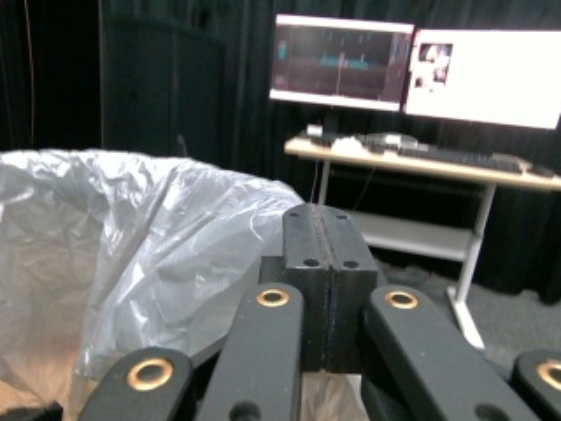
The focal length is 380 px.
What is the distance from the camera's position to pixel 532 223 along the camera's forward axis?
180.8cm

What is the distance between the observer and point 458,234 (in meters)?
1.754

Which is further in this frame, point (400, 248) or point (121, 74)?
point (400, 248)

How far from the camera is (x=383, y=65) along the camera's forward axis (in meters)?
1.627

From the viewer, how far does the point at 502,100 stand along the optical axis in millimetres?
1479

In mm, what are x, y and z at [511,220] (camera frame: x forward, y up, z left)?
(1830, -47, -1115)

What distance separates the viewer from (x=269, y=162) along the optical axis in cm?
211.3

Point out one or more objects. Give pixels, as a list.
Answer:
- liner (86, 228)

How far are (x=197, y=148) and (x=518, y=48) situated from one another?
1.369 meters

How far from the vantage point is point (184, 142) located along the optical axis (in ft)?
5.337

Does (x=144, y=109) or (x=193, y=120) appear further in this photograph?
(x=193, y=120)

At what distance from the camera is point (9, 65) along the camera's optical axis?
4.066 ft

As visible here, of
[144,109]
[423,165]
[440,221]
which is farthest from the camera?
[440,221]

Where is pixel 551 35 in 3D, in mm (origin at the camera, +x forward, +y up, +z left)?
(1359, 629, -976)

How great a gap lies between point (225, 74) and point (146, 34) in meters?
0.631

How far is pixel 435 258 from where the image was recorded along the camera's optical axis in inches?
80.49

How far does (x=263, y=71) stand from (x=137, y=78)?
0.736m

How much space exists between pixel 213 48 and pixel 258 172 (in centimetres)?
68.8
